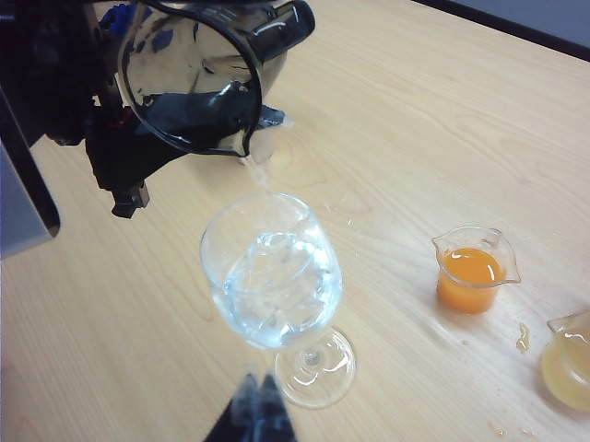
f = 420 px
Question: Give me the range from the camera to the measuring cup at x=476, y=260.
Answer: 14.4 inches

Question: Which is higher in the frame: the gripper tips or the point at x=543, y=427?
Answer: the gripper tips

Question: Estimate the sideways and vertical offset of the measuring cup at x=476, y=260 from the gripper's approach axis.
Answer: 6.2 inches to the right and 5.5 inches down

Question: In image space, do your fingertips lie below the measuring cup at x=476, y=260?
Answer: yes

